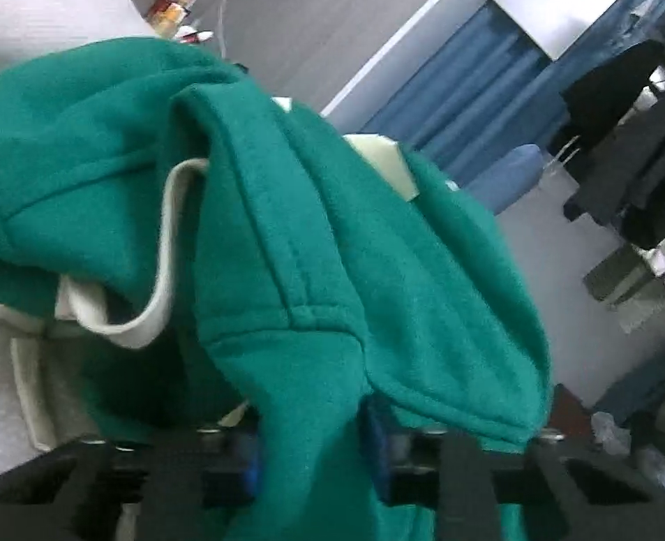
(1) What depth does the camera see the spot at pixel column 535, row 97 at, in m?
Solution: It's 1.881 meters away.
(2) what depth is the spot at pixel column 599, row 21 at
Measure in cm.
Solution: The depth is 172.9 centimeters.
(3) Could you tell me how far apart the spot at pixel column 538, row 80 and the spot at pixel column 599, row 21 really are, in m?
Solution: About 0.382 meters.
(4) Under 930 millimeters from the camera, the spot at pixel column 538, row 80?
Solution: No.
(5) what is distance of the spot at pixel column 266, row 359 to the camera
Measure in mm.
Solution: Estimated at 123 millimeters.
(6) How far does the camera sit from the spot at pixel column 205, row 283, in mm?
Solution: Around 130 millimeters.
